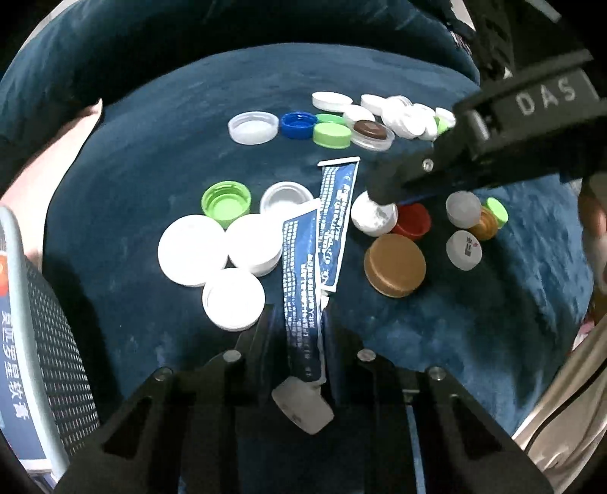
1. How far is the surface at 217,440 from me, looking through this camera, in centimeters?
4.2 centimeters
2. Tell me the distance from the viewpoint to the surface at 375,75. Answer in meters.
0.305 meters
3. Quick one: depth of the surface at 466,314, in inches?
5.3 inches
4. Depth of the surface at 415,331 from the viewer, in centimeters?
12.7 centimeters
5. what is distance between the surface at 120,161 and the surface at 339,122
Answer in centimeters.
21.7 centimeters
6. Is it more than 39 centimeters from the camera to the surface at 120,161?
no
